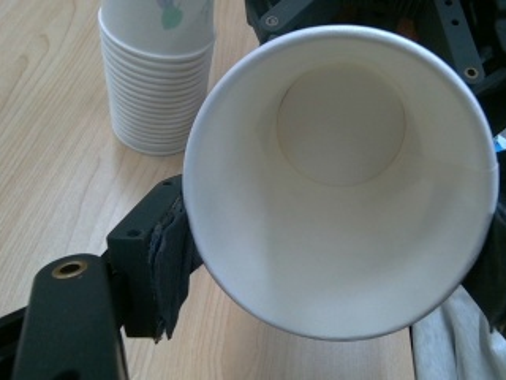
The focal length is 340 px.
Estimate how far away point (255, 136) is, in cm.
11.1
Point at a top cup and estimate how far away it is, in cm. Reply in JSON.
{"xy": [160, 27], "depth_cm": 19.4}
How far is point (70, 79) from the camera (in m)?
0.30
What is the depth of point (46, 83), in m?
0.29
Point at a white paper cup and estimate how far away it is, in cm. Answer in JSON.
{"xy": [340, 170], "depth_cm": 13.9}
